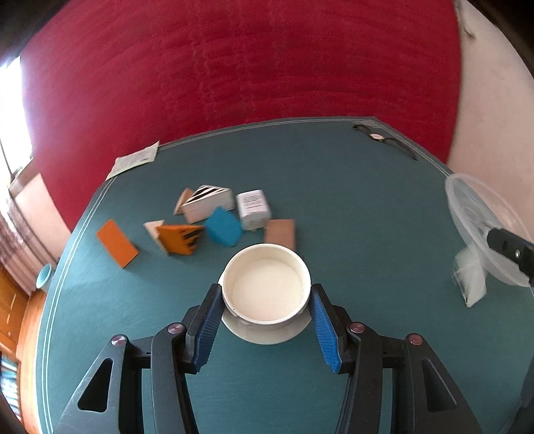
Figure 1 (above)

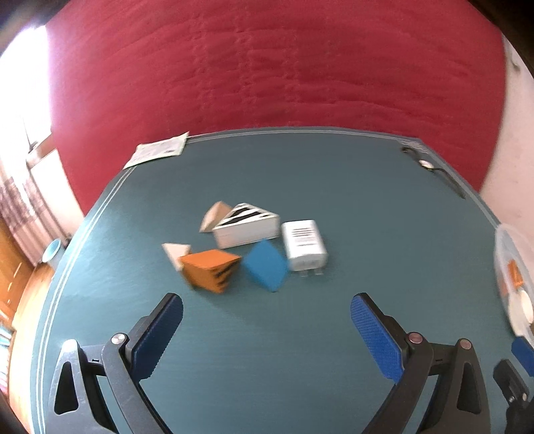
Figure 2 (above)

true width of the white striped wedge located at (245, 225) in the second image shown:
4 cm
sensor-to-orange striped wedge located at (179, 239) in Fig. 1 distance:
19 cm
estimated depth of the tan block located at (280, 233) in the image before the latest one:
20 cm
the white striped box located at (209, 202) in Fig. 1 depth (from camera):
23 cm
